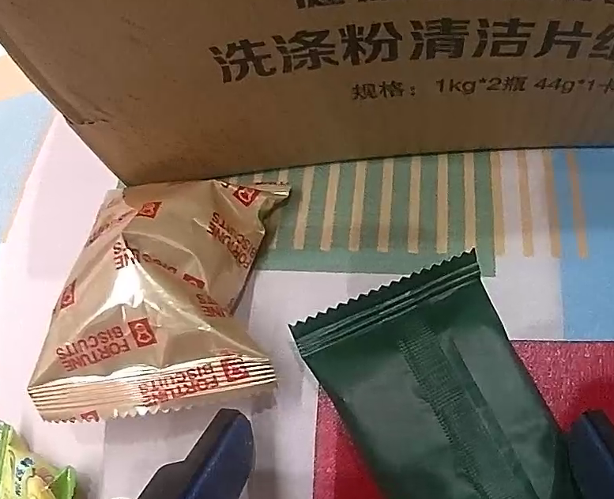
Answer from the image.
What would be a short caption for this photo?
Wrapped snacks beside a cardboard box
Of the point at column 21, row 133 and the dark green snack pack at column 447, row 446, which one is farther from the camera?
the point at column 21, row 133
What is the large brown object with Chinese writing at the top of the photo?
A cardboard box
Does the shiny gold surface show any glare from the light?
Yes, some bright highlights
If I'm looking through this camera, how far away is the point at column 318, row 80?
11.6 cm
